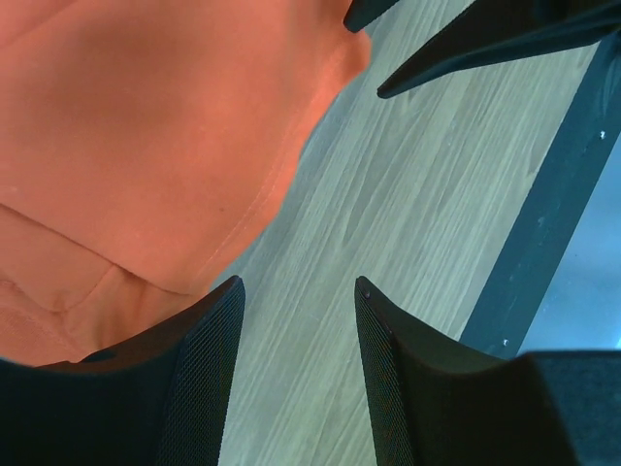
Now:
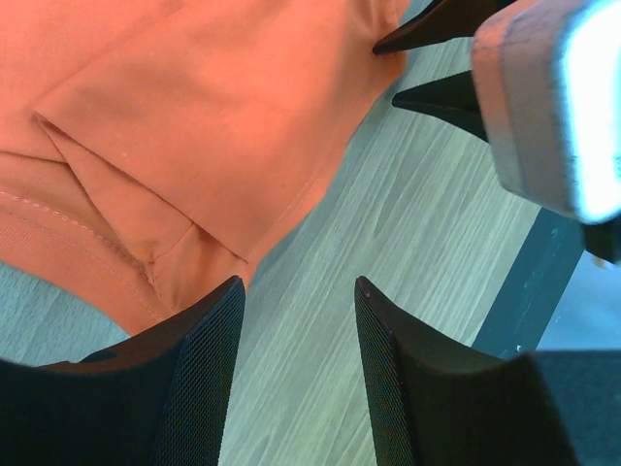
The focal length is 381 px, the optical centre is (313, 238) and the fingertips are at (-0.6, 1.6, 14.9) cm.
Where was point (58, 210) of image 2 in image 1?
out of view
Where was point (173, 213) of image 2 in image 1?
[84, 254]
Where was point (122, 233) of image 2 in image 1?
[23, 284]
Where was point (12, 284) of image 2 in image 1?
out of view
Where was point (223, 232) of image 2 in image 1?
[151, 269]
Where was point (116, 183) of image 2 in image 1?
[10, 225]
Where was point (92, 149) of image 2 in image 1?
out of view
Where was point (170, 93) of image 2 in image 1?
[67, 110]
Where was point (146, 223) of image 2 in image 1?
[51, 271]
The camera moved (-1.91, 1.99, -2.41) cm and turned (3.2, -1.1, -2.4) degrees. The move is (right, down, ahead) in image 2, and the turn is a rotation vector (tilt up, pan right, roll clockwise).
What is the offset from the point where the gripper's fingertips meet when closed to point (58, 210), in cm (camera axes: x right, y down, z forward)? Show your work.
In image 1: out of view, so can't triangulate
Depth ≈ 14.9 cm
Right of the camera = (x - centre x) * depth / focal length = (58 - 313) * 14.9 / 381 = -10.0 cm
Down from the camera = (y - centre y) * depth / focal length = (210 - 238) * 14.9 / 381 = -1.1 cm
From the fingertips = (right, down, depth) - fingertips = (-10.0, -1.1, 14.9) - (-0.6, 1.6, 14.9) = (-9.4, -2.7, 0.0) cm
If I closed now, would that point be between the fingertips? no
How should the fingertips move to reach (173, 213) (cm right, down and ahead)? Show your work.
In image 1: (84, 254)
Lens distortion: small
Without the rotation = (84, 254) rotated by (-3.2, 1.1, 2.4) degrees = (92, 266)
Shift in x = 92 - 173 = -81 px
Pixels from centre = 92 - 313 = -221 px
Depth = (focal length * move right - pixels from centre * move ahead) / shift = (381 * (-1.91) - (-221) * (-2.41)) / (-81) = (-727.71 - 532.61) / (-81) = -1260.32 / (-81) = 15.6 cm
Right of the camera = (x - centre x) * depth / focal length = (173 - 313) * 15.6 / 381 = -5.7 cm
Down from the camera = (y - centre y) * depth / focal length = (213 - 238) * 15.6 / 381 = -1.0 cm
From the fingertips = (right, down, depth) - fingertips = (-5.7, -1.0, 15.6) - (-0.6, 1.6, 14.9) = (-5.1, -2.6, 0.7) cm
If I closed now, would that point be between the fingertips? no
